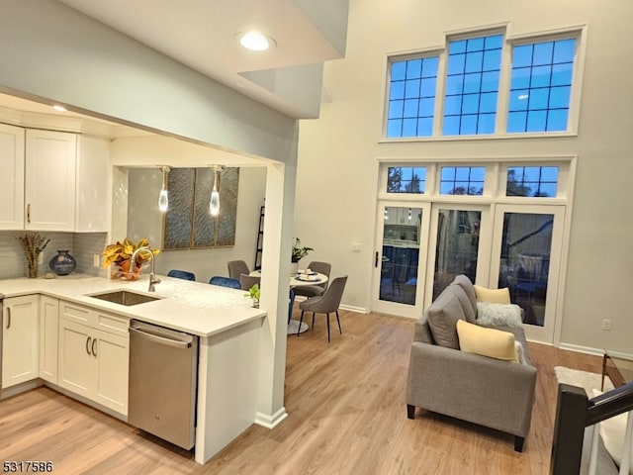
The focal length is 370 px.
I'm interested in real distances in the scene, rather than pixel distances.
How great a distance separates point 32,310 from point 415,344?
125 inches

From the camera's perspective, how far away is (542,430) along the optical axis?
3.01 meters

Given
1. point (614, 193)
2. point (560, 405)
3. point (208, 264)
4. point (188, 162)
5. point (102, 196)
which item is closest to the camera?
point (560, 405)

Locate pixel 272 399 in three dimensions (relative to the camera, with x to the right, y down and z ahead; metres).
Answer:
(-0.34, 1.24, 2.86)

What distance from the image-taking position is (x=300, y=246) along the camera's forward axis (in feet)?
22.8

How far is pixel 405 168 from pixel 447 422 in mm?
4085

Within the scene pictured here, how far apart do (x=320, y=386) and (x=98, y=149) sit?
3089mm

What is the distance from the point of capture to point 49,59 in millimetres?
1291

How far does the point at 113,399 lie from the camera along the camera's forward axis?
2.72 meters

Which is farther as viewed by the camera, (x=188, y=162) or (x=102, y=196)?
(x=102, y=196)

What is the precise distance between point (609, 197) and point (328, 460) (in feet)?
15.6

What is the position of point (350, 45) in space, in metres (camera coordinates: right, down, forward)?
(0.58, -3.26, 6.32)

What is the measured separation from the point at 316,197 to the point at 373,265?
1611 millimetres

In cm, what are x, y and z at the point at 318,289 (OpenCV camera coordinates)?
(4, 78, 559)

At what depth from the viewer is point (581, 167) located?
4.90 m

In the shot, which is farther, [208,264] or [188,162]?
[208,264]

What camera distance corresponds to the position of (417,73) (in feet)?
19.9

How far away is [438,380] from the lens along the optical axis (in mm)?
2969

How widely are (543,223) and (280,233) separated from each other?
167 inches

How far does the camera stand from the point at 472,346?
2896 mm

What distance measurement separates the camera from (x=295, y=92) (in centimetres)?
248

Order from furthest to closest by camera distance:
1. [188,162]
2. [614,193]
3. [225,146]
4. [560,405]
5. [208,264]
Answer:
[208,264] → [614,193] → [188,162] → [225,146] → [560,405]

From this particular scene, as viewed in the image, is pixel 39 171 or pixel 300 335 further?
pixel 300 335
